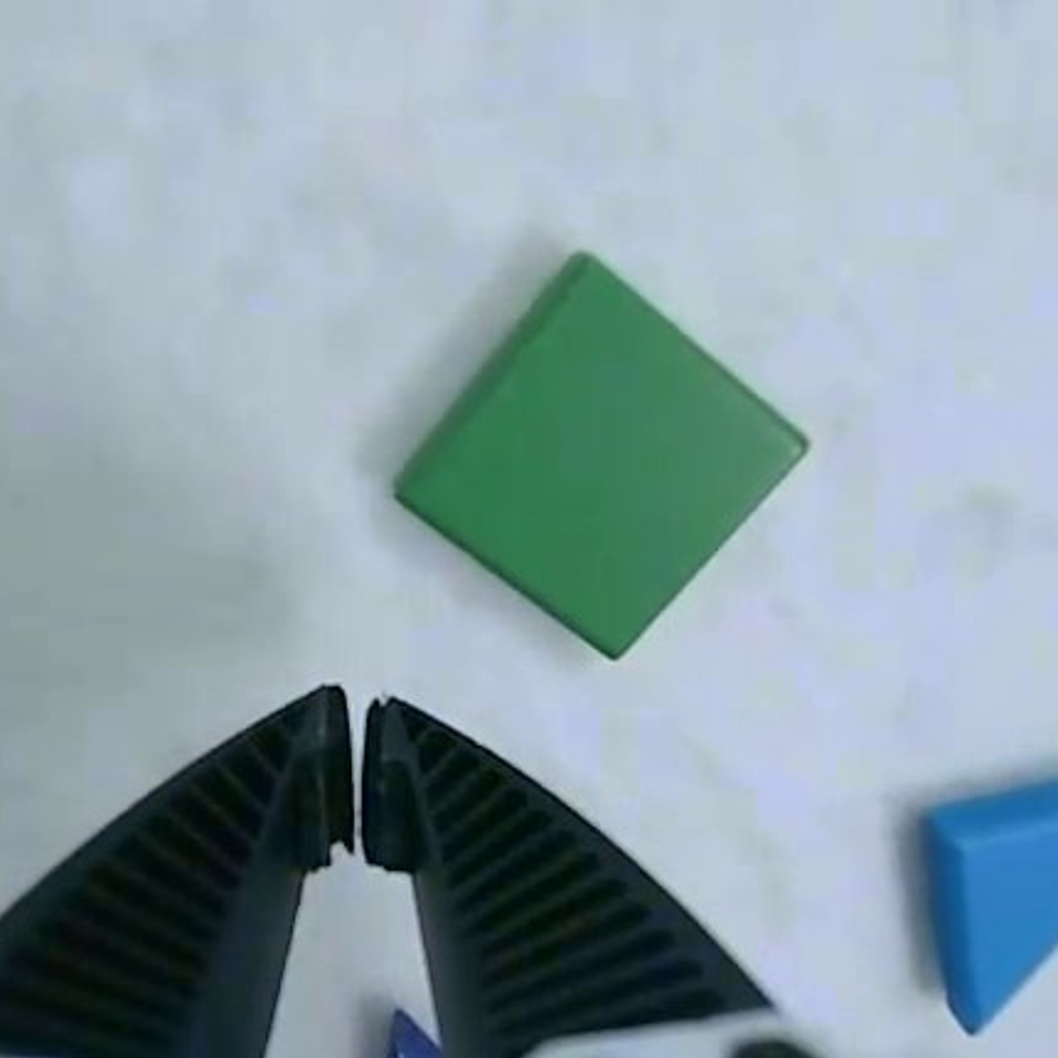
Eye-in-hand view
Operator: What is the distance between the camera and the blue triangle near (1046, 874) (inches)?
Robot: roughly 6.1 in
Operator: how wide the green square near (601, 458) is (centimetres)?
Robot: roughly 3.7 cm
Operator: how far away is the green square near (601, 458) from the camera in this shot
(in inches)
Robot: roughly 5.3 in
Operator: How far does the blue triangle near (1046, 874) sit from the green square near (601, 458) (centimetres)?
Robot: roughly 8.7 cm
